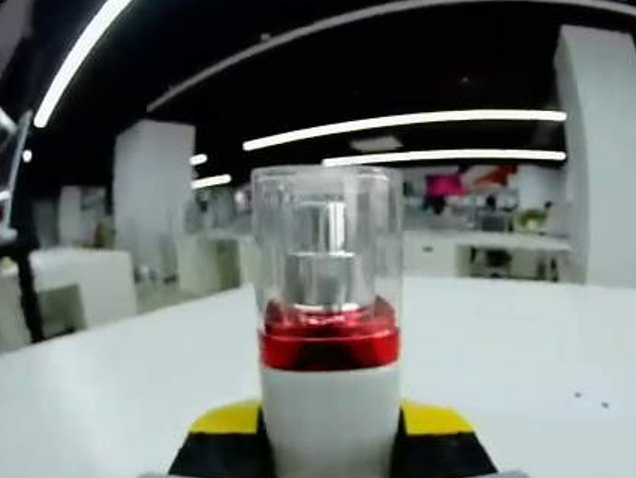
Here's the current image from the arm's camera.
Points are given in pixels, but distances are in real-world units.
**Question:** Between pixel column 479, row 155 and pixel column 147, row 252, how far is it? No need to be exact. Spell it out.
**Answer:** four hundred ninety-two centimetres

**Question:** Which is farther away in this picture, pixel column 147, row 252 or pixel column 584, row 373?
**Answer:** pixel column 147, row 252

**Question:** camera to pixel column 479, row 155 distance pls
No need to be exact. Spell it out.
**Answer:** four hundred thirty centimetres

